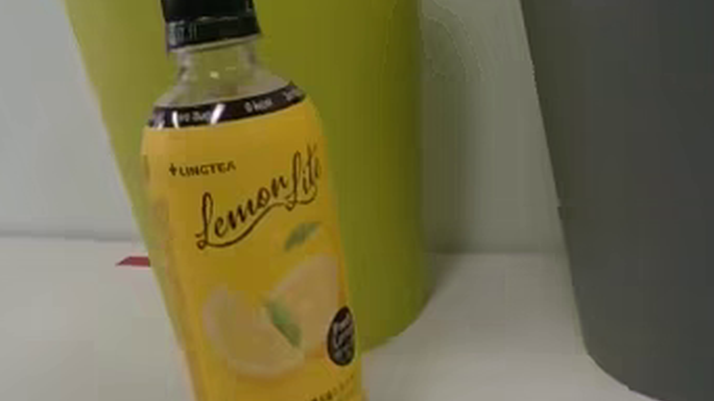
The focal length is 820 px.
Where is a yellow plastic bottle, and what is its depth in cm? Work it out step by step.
Pixel: (262, 285)
Edges: (167, 282), (342, 250)
Size in the image = sqrt((342 - 167)**2 + (282 - 250)**2) = 178 px
Physical size ~ 6.1 cm
Depth = focal length * physical size / size in the image = 820 * 6.1 / 178 = 28.1 cm
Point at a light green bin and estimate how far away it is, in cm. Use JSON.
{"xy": [278, 40], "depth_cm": 37.6}
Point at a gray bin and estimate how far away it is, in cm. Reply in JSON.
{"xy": [704, 143], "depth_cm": 30.4}
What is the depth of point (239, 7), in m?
0.260
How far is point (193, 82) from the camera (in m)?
0.265
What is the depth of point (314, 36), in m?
0.382
